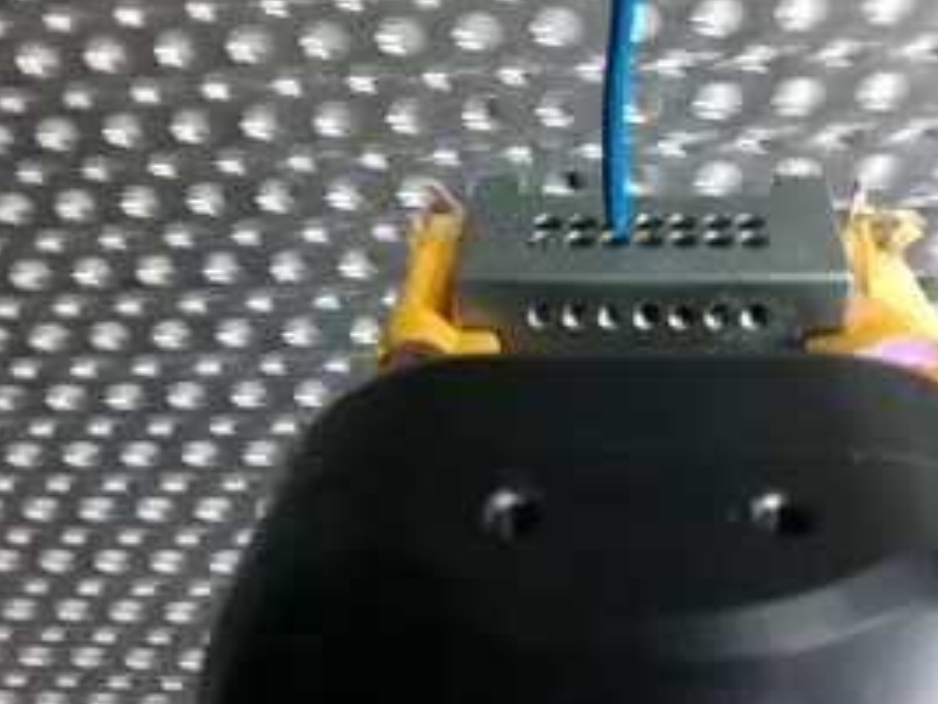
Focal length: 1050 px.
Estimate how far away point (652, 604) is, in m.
0.068
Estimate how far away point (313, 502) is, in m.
0.079
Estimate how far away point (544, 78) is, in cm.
26.7
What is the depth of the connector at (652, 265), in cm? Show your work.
Physical size: about 4.7 cm
Edge pixels: (456, 263), (848, 268)
Size in pixels = sqrt((848 - 456)^2 + (268 - 263)^2) = 392 px
Depth = focal length * physical size / size in pixels = 1050 * 4.7 / 392 = 12.6 cm
